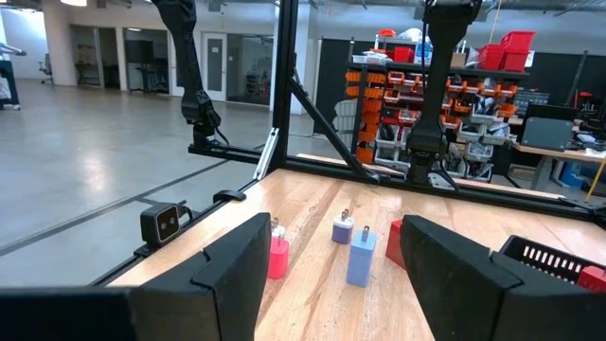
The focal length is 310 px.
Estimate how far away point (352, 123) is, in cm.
248.8
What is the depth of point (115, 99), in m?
5.247
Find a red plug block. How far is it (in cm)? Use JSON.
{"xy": [390, 252], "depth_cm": 45.1}
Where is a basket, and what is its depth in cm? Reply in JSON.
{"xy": [516, 42], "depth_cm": 179.7}
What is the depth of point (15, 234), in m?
1.705
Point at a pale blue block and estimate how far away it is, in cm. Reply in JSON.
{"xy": [363, 247], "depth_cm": 37.4}
